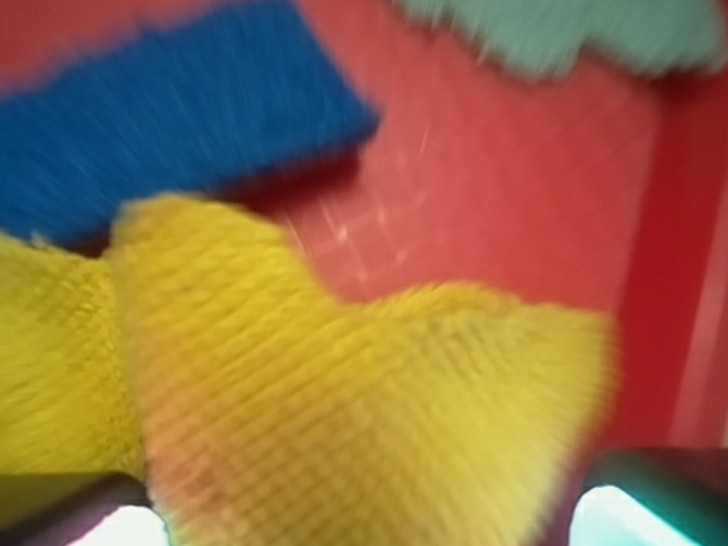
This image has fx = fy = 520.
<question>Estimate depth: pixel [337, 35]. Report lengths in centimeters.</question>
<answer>roughly 10.0 cm</answer>
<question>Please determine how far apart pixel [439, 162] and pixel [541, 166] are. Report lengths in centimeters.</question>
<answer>roughly 2.0 cm</answer>
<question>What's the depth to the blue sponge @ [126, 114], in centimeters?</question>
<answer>roughly 7.3 cm</answer>
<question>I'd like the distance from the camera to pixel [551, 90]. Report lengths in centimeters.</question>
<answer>roughly 10.3 cm</answer>
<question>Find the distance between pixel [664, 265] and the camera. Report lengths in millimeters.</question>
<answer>roughly 92 mm</answer>
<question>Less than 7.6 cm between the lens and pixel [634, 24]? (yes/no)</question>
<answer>no</answer>
